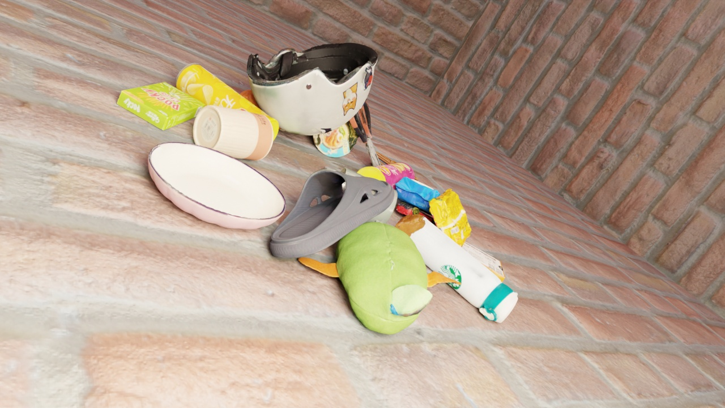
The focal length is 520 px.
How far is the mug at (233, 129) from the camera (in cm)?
88.1
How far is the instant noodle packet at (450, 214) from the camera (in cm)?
103.6
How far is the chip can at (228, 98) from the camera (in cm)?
99.3
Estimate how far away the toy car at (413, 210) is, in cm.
109.5
